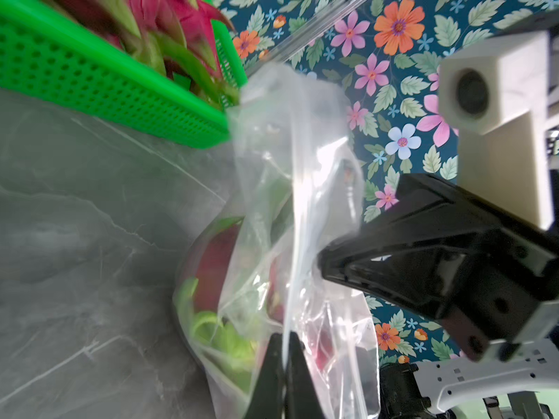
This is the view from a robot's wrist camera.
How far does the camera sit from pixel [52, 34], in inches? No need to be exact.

5

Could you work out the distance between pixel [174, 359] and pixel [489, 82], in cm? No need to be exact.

27

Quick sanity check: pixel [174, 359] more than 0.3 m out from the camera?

No

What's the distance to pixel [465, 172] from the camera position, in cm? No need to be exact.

13

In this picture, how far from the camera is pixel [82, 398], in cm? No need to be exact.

15

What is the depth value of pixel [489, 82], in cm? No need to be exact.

9

